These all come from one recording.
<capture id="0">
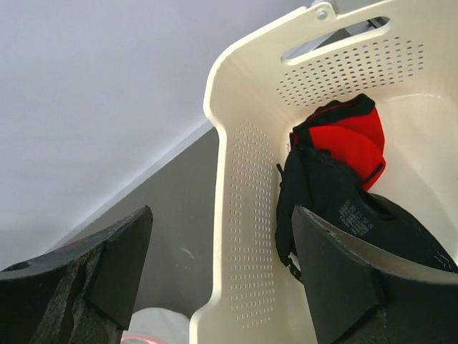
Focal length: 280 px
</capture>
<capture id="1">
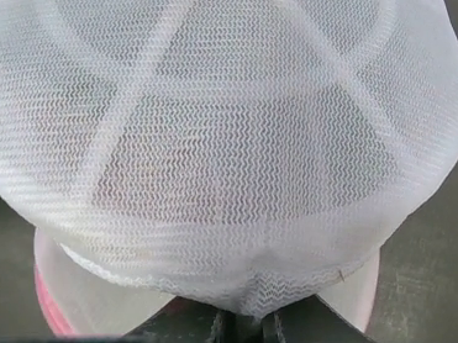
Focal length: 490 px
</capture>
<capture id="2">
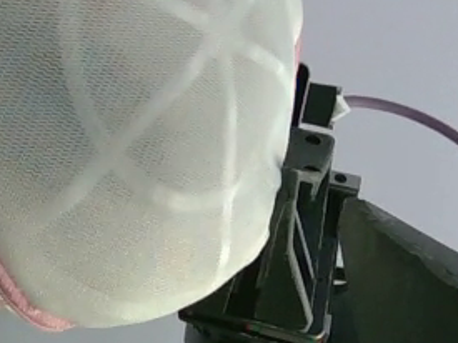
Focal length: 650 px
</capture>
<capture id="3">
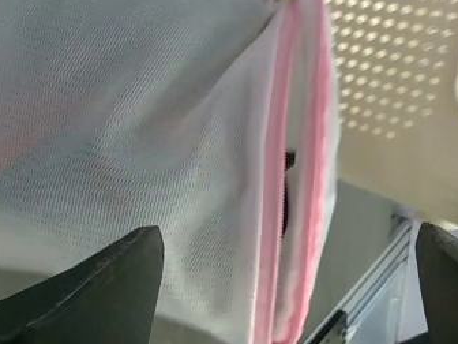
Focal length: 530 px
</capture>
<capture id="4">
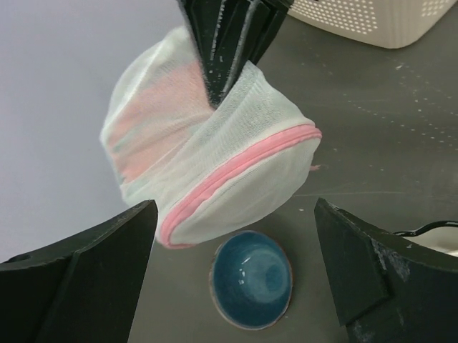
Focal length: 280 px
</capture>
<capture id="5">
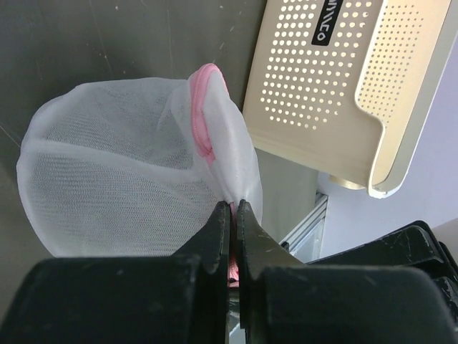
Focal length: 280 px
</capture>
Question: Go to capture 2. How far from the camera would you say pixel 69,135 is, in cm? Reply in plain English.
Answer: The distance from the camera to pixel 69,135 is 13.0 cm.

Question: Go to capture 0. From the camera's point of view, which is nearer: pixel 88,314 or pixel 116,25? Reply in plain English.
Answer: Between pixel 88,314 and pixel 116,25, the lens is nearest to pixel 88,314.

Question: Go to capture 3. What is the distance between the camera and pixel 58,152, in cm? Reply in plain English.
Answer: The camera sees pixel 58,152 at a depth of 18.8 cm.

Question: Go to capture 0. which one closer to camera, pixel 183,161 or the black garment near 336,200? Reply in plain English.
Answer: Measured from the camera, the closer of pixel 183,161 and the black garment near 336,200 is the black garment near 336,200.

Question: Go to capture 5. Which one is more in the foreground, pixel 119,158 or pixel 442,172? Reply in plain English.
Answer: Between pixel 119,158 and pixel 442,172, the one more in the foreground is pixel 119,158.

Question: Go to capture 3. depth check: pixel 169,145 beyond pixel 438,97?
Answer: no

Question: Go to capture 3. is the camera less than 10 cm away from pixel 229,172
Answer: no

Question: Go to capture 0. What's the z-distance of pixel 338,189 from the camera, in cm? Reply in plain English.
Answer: From the lens, pixel 338,189 is about 35.4 cm away.

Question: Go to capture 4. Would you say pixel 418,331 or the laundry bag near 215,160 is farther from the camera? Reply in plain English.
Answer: When pixel 418,331 and the laundry bag near 215,160 are compared by camera distance, the farther is the laundry bag near 215,160.

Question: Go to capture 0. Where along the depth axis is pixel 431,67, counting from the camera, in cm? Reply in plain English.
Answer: Seen from the camera, pixel 431,67 lies at a depth of 32.2 cm.

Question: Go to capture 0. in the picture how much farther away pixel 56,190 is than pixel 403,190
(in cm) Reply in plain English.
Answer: The distance from the camera to pixel 56,190 minus the distance to pixel 403,190 comes out to 26.6 cm.

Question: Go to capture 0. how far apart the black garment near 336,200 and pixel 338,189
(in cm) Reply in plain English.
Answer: Pixel 338,189 lies at a distance from the black garment near 336,200 of about 1.5 cm.

